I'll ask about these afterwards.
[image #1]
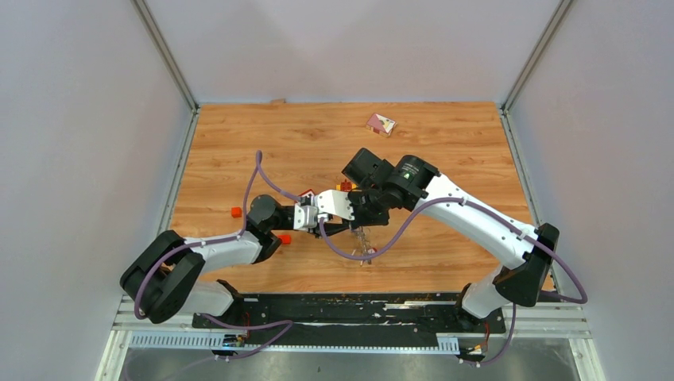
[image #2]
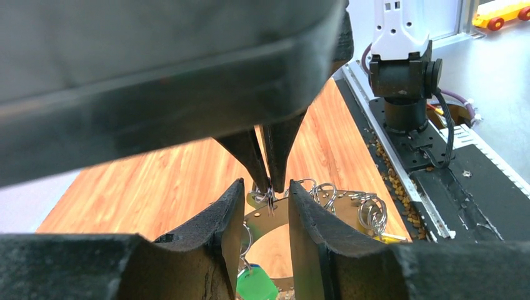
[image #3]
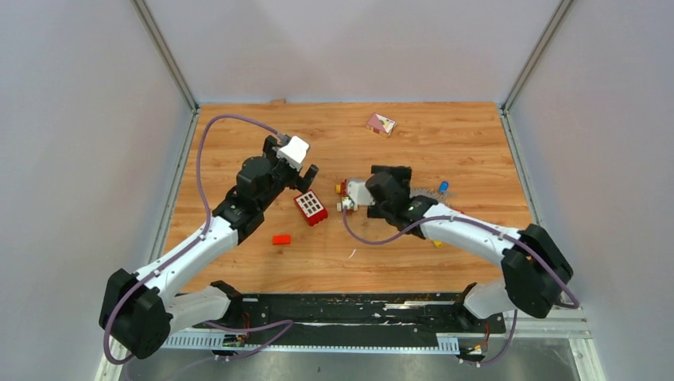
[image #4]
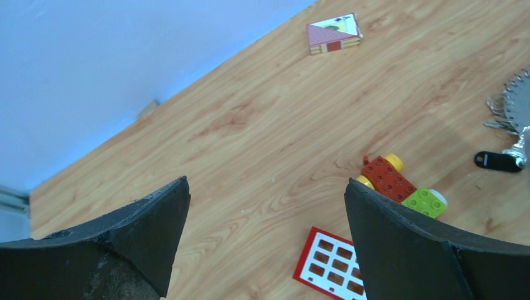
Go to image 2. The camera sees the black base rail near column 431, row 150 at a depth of 400 mm.
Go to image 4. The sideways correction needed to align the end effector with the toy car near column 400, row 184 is 157 mm right.
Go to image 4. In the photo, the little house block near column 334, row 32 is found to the right of the gripper.
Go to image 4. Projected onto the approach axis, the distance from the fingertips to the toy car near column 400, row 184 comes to 93 mm.
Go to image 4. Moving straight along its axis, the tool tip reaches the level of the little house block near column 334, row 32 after 394 mm.
